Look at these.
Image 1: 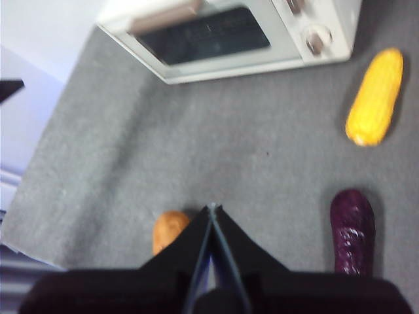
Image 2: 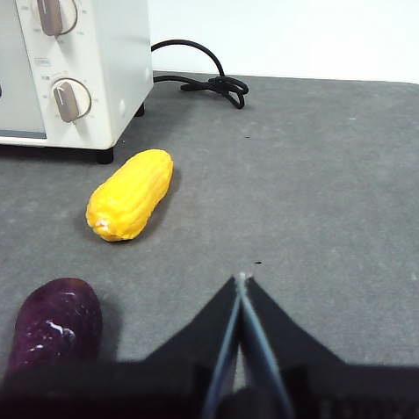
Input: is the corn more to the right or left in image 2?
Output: Left.
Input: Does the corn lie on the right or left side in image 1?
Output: Right.
